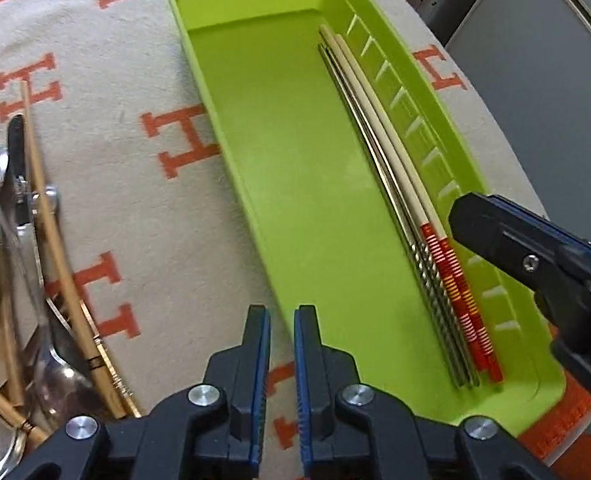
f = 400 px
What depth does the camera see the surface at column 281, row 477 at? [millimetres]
About 173 mm

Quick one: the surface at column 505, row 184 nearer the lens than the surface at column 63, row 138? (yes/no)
No

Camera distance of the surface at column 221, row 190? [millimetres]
About 208 mm

